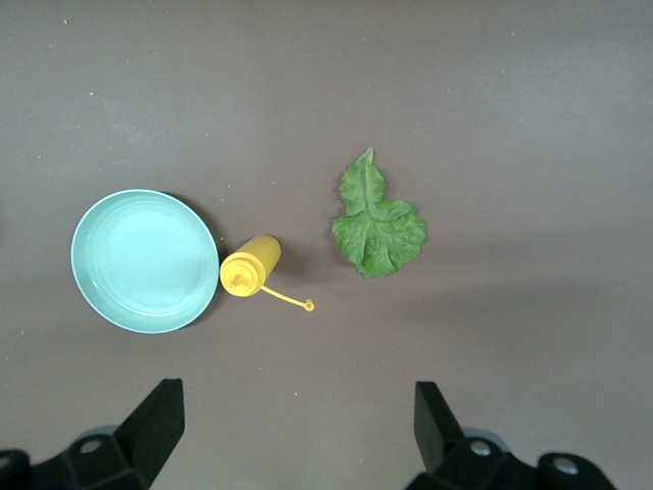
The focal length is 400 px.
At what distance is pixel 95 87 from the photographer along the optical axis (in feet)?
1.662

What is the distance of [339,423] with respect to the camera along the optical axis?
0.601 metres

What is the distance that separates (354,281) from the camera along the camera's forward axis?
0.559m

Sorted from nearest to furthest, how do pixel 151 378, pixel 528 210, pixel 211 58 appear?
1. pixel 211 58
2. pixel 528 210
3. pixel 151 378

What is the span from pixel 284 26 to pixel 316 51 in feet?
0.167

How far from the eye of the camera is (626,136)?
52.0cm

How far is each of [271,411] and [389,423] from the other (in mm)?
180

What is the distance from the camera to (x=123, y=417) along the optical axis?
0.598 meters

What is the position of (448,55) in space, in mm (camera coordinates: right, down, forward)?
(152, -245, 501)

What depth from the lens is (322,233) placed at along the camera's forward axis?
1.791ft

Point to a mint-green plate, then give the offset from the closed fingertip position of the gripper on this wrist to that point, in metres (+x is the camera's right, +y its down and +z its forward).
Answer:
(144, 259), offset (-0.246, -0.042, 0.382)

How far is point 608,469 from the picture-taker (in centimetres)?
61.5

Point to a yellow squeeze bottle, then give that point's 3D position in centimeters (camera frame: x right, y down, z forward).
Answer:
(249, 268), at (-8.1, 2.2, 39.9)

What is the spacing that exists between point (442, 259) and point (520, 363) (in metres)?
0.202

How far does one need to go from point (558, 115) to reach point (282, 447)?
61.9cm

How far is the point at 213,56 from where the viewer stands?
1.642ft

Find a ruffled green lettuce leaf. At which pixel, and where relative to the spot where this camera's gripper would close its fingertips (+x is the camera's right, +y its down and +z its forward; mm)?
(374, 218), offset (72, -97, 365)

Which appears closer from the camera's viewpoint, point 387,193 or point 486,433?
point 387,193

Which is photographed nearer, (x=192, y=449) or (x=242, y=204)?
(x=242, y=204)

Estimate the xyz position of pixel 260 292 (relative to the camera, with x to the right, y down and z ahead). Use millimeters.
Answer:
(-97, 64, 561)
